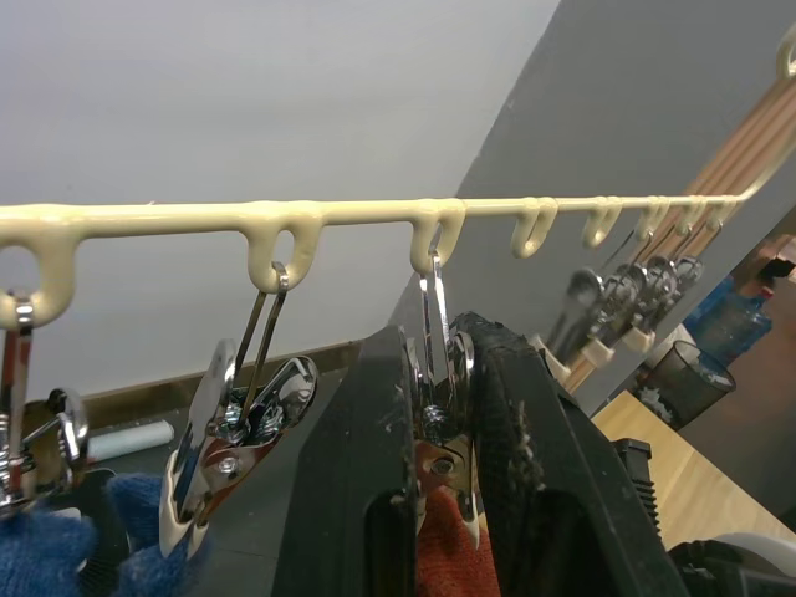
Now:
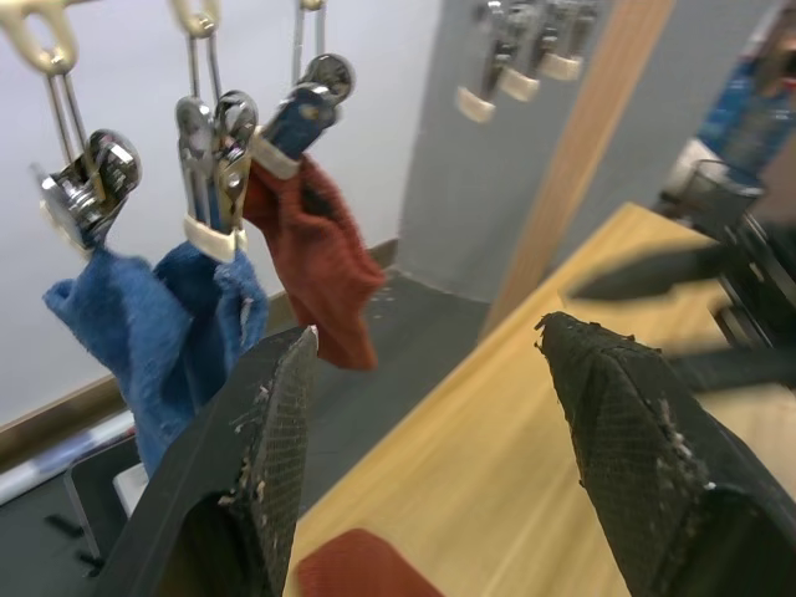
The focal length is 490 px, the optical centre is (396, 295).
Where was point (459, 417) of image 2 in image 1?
out of view
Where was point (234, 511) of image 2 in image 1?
on the gripper
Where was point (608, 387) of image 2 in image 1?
on the gripper
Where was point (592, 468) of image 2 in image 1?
on the gripper
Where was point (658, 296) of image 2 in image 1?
out of view
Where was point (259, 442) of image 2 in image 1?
on the gripper
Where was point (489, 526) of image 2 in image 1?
out of view
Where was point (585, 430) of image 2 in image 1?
on the gripper
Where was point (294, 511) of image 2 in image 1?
on the gripper
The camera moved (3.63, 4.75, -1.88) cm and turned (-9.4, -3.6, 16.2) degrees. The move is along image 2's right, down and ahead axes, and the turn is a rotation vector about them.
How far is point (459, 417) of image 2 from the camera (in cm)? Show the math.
In image 1: out of view, so can't triangulate
Estimated depth ≈ 31.4 cm
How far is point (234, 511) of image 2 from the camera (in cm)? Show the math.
In image 1: it moves with the camera, so can't triangulate
Estimated depth ≈ 5.8 cm
